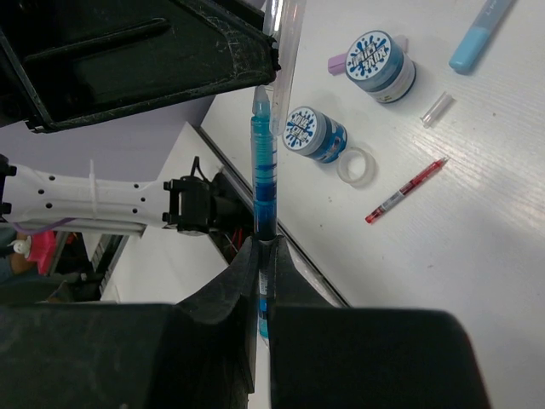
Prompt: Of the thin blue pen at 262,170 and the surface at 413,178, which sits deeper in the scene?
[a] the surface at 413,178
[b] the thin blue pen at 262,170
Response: [a] the surface at 413,178

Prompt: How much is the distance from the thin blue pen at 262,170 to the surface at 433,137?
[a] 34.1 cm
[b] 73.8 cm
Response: [a] 34.1 cm

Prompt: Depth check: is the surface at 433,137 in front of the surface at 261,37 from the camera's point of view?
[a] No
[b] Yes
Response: [a] No

